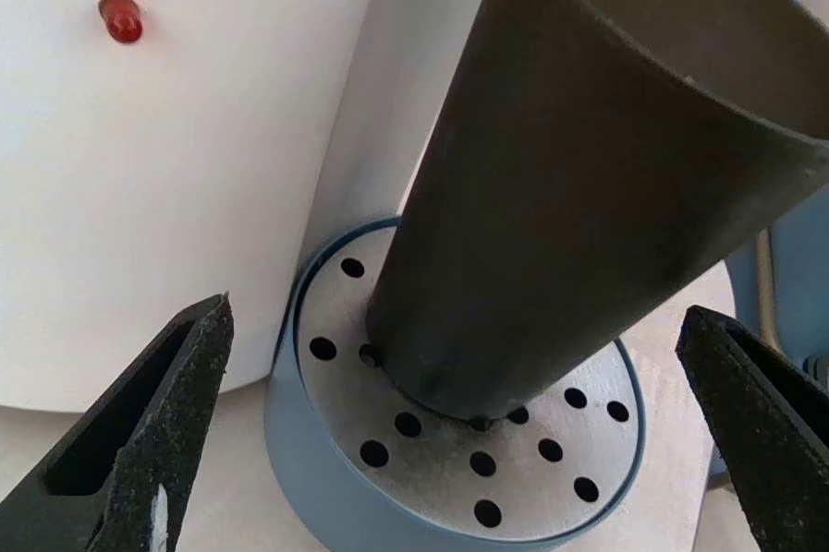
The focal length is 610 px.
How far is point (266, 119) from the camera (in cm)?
11.3
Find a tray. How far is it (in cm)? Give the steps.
Pixel: (366, 516)
Opposite edges: (278, 339), (604, 520)
Apparent span = √((604 − 278)² + (520 − 339)²) = 373 px
Physical span ≈ 10.7 cm
Depth = focal length × physical span ÷ apparent span = 610 × 10.7 ÷ 373 = 17.5 cm
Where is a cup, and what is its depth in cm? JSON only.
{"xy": [597, 204], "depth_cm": 10.4}
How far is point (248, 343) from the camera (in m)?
0.172
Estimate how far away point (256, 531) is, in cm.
19.0
